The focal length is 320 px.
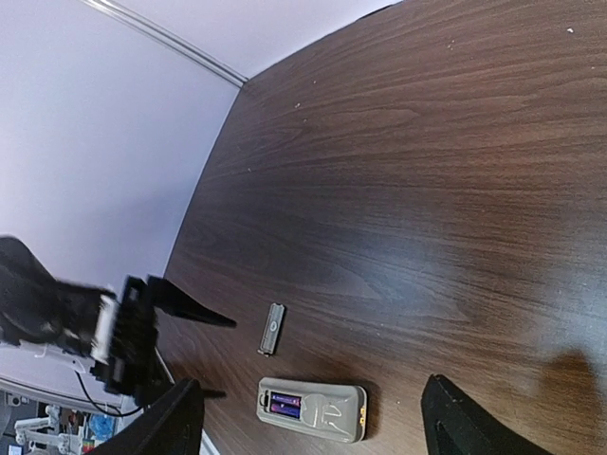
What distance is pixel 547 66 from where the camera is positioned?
20.3 centimetres

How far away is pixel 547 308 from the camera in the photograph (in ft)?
0.528

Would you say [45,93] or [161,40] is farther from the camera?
[161,40]

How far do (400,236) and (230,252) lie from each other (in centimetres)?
30.3

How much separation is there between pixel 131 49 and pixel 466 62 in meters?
0.797

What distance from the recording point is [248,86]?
76.9 centimetres

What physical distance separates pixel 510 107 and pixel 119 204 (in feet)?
2.612

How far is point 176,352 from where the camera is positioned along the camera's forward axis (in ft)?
1.744

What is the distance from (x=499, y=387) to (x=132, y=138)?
0.846 metres

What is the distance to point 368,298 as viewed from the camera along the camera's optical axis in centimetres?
27.4

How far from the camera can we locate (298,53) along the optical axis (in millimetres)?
609

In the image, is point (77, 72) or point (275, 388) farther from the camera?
point (77, 72)

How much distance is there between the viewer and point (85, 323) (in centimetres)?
20.9

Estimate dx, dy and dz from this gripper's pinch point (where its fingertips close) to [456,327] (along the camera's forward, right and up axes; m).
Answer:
(0.113, 0.104, -0.018)

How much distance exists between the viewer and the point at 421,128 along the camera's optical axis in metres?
0.295

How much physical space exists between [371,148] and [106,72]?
28.29 inches

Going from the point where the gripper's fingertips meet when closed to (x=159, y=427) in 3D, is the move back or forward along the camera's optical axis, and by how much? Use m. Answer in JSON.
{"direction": "back", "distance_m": 0.030}

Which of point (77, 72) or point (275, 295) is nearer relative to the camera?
point (275, 295)

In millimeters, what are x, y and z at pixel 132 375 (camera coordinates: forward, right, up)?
(214, -142, -121)

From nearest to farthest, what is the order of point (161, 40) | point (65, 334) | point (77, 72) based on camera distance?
point (65, 334)
point (77, 72)
point (161, 40)

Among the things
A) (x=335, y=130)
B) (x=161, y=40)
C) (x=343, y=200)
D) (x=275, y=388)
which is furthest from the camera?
(x=161, y=40)

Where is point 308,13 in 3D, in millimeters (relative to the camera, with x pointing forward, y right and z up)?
(545, 1, 421)

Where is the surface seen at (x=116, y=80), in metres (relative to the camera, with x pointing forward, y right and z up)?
(0.659, -0.487, 0.369)

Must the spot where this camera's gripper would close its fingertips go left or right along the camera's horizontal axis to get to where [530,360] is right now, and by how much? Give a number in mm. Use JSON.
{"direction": "right", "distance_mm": 138}

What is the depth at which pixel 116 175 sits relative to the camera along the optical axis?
2.261ft

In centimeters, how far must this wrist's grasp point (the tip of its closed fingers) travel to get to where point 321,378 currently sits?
20.5

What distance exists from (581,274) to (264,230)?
1.235ft
